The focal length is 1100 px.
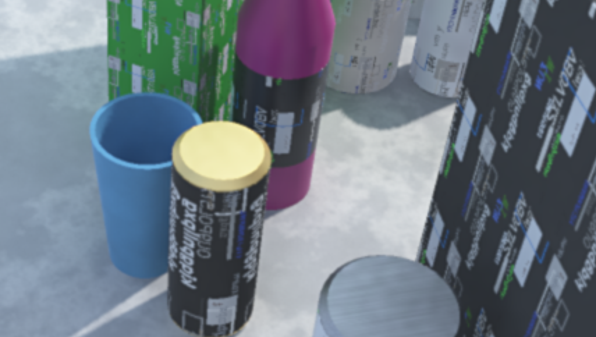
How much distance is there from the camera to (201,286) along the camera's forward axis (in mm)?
624

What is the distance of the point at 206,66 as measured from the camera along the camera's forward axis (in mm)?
684

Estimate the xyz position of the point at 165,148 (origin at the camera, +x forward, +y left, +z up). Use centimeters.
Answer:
(67.7, 8.2, 1.2)

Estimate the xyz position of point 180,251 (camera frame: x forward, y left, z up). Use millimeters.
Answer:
(615, 66, -46)

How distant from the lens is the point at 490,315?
1.959 feet

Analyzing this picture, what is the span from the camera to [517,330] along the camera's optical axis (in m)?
0.566

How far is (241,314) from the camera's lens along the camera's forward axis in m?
0.653

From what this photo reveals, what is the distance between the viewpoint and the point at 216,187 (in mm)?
570

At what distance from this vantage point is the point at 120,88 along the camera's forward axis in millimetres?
705

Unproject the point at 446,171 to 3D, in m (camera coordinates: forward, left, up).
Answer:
(0.640, -0.085, -0.002)

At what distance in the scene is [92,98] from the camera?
0.806 metres

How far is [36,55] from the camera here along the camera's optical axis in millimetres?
835
